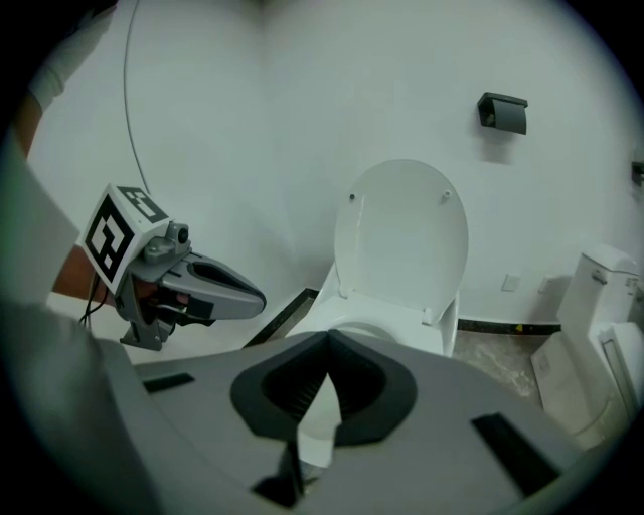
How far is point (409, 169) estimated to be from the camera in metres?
0.32

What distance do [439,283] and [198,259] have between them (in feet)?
1.57

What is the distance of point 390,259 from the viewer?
40.5cm

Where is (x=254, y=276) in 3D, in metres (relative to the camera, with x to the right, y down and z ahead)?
(-0.392, 0.108, 0.784)

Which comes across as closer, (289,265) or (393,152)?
(393,152)

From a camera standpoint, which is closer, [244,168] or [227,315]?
[227,315]

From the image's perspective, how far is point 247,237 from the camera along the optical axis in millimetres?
727

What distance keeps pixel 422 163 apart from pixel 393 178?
0.262ft

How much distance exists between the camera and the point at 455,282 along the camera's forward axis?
0.29m

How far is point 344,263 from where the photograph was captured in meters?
0.50

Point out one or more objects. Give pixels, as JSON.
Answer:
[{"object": "white wall", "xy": [252, 120]}]

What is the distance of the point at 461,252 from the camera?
277mm

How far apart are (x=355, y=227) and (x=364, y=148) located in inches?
16.69

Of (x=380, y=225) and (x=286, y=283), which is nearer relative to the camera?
(x=380, y=225)

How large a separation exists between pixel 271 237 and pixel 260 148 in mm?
513

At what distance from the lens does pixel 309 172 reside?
2.493ft

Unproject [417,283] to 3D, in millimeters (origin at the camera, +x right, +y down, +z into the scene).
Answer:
(244, 71, 366)

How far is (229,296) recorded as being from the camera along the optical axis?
0.11 meters
